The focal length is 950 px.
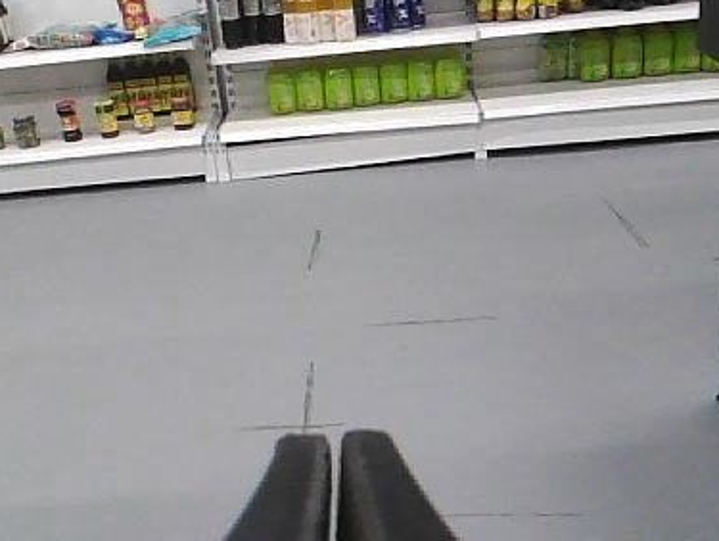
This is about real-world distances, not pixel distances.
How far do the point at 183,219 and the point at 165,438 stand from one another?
1.22 metres

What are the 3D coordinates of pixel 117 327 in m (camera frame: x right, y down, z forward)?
(-0.582, 0.137, 2.270)

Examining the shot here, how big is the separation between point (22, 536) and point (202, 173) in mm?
1833

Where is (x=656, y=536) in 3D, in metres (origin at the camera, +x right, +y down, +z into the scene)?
(0.468, 0.420, 1.525)

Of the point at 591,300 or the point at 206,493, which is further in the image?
the point at 591,300

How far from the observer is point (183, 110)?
10.798 feet

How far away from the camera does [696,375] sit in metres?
1.96

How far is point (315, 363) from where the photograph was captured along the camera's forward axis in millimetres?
2016

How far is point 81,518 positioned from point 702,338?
4.426 ft

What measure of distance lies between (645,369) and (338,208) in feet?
4.23

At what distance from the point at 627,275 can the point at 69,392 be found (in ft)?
4.55

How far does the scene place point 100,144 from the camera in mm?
3241

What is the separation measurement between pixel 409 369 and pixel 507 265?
579 millimetres

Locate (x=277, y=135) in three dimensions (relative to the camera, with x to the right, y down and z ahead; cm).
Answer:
(-27.8, -45.5, 317.9)

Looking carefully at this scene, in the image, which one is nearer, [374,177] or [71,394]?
[71,394]

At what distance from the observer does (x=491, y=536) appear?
5.106ft

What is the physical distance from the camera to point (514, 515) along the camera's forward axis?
1598 millimetres

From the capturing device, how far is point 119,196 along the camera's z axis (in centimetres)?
317.9

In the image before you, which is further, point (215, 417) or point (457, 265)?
point (457, 265)

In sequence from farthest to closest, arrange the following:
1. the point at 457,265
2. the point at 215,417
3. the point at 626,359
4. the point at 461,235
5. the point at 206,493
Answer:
the point at 461,235, the point at 457,265, the point at 626,359, the point at 215,417, the point at 206,493

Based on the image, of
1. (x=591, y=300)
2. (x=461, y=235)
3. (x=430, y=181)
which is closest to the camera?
(x=591, y=300)

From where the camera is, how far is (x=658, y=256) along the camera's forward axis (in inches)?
99.06

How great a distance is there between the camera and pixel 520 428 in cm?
183.0
